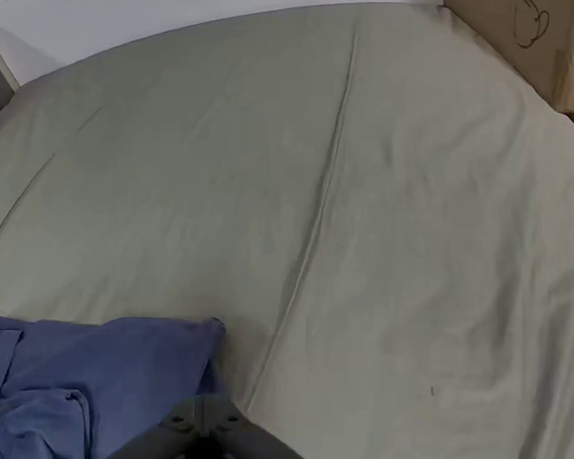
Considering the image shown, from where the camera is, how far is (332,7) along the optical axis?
0.851 metres

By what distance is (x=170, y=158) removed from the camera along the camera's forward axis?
45.6 cm

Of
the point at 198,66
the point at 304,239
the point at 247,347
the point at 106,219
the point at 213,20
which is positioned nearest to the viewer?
the point at 247,347

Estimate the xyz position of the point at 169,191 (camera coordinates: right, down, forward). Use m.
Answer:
(-0.144, -0.049, 0.410)

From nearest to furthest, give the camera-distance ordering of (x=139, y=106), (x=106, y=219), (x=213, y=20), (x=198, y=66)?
1. (x=106, y=219)
2. (x=139, y=106)
3. (x=198, y=66)
4. (x=213, y=20)

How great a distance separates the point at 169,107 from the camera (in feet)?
1.836

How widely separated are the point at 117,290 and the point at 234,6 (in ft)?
3.035

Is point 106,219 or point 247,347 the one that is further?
point 106,219

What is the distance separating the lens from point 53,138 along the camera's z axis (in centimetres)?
57.4

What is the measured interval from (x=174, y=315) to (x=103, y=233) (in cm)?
16.0

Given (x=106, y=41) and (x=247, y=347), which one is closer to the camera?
(x=247, y=347)

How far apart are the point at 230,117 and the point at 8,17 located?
1053mm

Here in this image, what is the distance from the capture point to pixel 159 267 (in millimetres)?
335

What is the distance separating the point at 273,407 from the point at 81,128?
2.003ft

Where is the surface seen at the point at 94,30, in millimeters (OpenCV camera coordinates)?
(-582, -678, 891)

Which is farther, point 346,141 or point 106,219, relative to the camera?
point 346,141

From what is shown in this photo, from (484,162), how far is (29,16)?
4.322 ft

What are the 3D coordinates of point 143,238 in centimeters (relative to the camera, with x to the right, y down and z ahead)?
(-15.9, 0.9, 36.4)

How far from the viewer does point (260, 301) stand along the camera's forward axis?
30.3 centimetres

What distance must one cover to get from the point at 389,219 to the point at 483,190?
13.0 centimetres

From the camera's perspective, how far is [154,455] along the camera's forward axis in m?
0.066

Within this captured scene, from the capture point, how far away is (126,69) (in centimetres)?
75.3

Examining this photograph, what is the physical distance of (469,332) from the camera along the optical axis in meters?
0.268
